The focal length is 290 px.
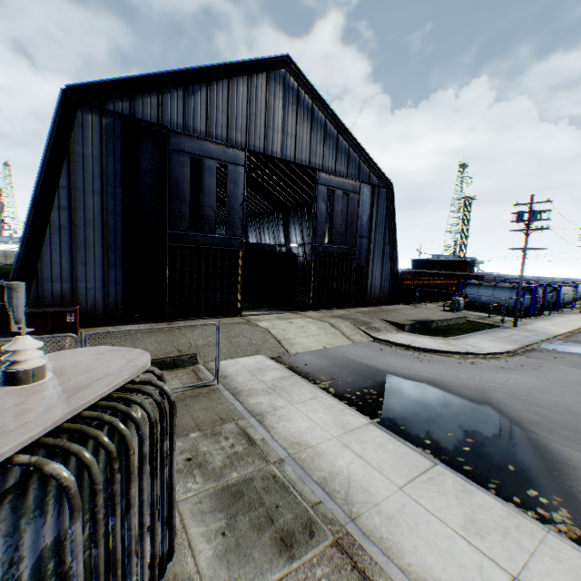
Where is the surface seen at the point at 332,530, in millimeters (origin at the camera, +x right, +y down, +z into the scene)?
(684, 3891, 4707)

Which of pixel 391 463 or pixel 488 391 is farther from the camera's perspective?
pixel 488 391

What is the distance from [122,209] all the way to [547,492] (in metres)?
18.4

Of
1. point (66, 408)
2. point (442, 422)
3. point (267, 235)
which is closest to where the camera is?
point (66, 408)

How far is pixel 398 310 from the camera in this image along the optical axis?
82.3ft

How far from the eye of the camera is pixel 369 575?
4059 mm

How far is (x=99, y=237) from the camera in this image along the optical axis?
14.5m

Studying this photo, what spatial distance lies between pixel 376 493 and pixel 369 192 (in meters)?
23.3

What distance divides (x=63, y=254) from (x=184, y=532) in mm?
14086

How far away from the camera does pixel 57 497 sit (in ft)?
8.45

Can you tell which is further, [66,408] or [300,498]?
[300,498]

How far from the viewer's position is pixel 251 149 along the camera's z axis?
726 inches

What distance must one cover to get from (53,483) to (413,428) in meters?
8.15

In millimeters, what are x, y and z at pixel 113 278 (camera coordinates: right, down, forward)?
(-9169, -633, 15008)

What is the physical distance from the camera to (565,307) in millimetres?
37156

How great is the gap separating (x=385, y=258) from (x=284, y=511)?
80.5 ft

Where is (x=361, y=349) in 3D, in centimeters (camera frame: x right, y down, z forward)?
(376, 314, 1533)

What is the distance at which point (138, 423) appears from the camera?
113 inches

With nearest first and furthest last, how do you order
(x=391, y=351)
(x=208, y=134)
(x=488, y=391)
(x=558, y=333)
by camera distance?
(x=488, y=391)
(x=391, y=351)
(x=208, y=134)
(x=558, y=333)

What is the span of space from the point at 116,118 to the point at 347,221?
16.3 metres

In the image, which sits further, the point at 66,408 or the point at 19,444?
the point at 66,408

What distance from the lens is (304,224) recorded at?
1476 inches

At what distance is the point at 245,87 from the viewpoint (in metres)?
17.8
